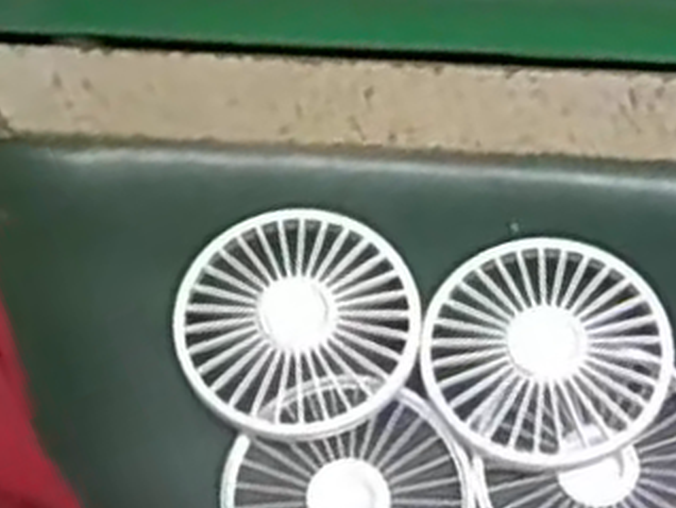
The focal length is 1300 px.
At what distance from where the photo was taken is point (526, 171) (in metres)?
0.50

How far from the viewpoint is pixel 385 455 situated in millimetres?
474

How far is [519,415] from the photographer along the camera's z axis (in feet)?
1.51

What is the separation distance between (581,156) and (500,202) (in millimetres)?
37

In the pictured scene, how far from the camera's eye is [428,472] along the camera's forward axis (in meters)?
0.47

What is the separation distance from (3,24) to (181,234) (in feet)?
0.41

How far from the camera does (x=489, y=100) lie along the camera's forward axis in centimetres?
51.6

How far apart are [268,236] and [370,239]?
38 mm

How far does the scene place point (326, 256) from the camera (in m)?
0.49

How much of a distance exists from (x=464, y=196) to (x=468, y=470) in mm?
108

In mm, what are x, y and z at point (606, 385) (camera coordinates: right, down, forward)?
(96, 47, 462)

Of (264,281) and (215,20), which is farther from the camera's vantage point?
(215,20)

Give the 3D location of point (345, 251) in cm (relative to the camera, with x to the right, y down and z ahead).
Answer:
(0.3, -0.1, 48.8)

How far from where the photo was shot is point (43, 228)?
0.49 meters

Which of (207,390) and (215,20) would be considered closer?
(207,390)

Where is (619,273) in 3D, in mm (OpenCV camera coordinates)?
(104, 7, 483)

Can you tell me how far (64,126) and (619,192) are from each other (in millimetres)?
216

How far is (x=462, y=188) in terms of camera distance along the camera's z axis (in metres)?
0.51

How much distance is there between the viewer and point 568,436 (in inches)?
17.97

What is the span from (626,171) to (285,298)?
0.14m

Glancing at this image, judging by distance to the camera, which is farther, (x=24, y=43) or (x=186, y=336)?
(x=24, y=43)
